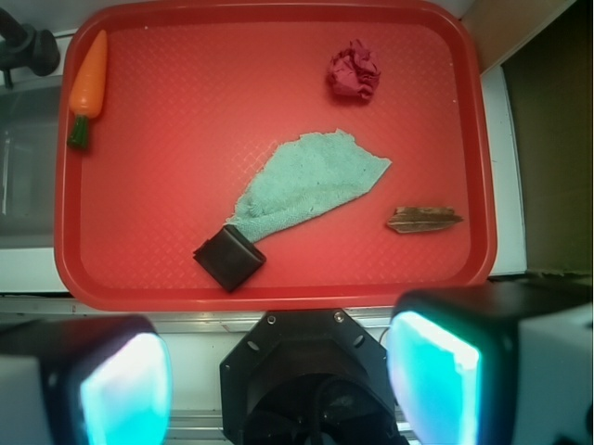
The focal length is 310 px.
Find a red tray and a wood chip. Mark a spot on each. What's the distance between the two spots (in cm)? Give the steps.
Red tray: at (215, 83), depth ~ 30.0 cm
Wood chip: at (409, 220), depth ~ 28.4 cm
Offset in the image plane ~ 23.0 cm
Depth offset = 30.0 - 28.4 = 1.6 cm
Straight-line distance = sqrt(offset in the image plane**2 + depth offset**2) = sqrt(23.0**2 + 1.6**2) = 23.1 cm
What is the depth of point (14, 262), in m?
0.291
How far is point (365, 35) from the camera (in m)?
0.303
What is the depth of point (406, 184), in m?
0.296
